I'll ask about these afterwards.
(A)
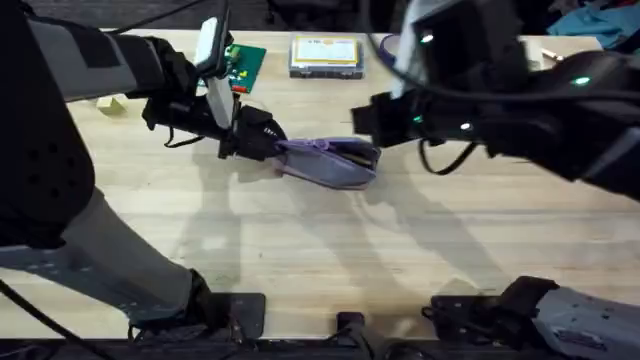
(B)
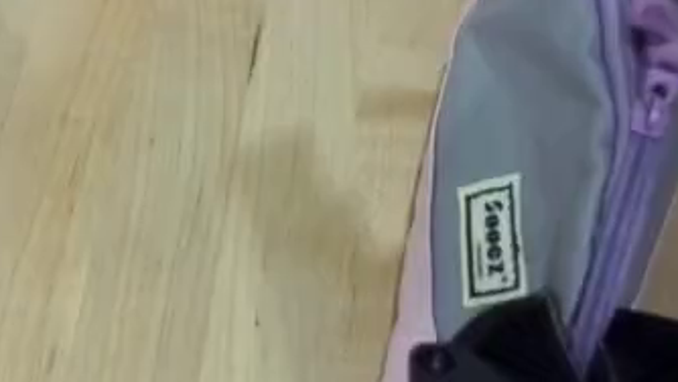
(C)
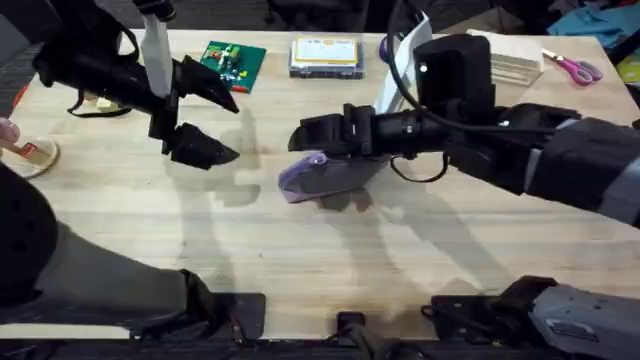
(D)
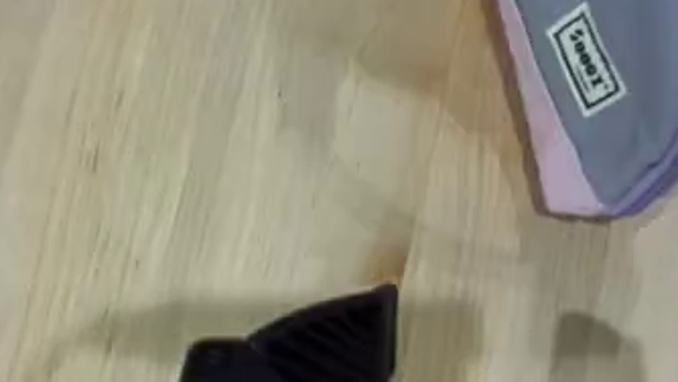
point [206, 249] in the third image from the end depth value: 0.281 m
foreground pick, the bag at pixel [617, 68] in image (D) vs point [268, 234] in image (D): The bag at pixel [617, 68] in image (D)
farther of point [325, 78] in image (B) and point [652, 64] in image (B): Point [325, 78] in image (B)
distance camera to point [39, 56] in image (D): 0.356 m
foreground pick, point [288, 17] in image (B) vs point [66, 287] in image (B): Point [66, 287] in image (B)
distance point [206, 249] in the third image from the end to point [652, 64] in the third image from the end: 0.167 m
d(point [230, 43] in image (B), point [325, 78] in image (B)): 0.043 m
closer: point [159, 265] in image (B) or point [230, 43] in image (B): Point [159, 265] in image (B)
